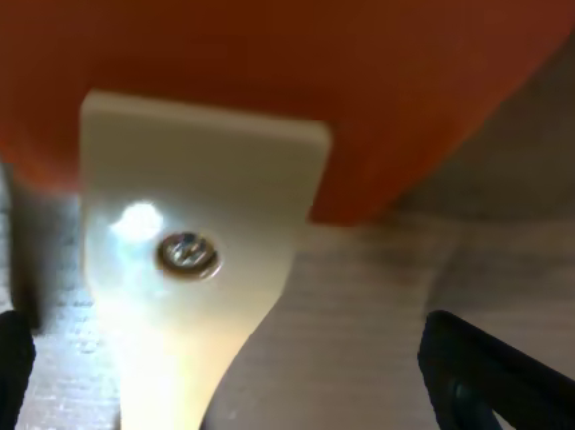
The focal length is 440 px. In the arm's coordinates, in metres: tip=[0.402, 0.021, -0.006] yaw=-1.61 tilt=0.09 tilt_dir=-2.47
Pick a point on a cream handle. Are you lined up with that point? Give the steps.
Cream handle: pixel (199, 257)
Going straight down, the gripper lands at: (222, 346)
Gap right in the image ≈ -0.004 m
Gap up in the image ≈ 0.032 m
Image right, in the arm's axes = (cos(yaw), sin(yaw)) = (cos(-1.61), sin(-1.61)) = (-0.039, -0.999)
Image up, in the arm's axes = (-sin(yaw), cos(yaw)) = (0.999, -0.039)
Move = gap right × image right + gap up × image up = -0.004 × (-0.039, -0.999) + 0.032 × (0.999, -0.039) = (0.032, 0.003) m
Target = tip + move = (0.402, 0.021) + (0.032, 0.003) = (0.434, 0.024) m
Distance to move = √(0.032² + 0.003²) = 0.032 m
Lined up (within 0.02 m)? 0.032 ≥ 0.02, so no
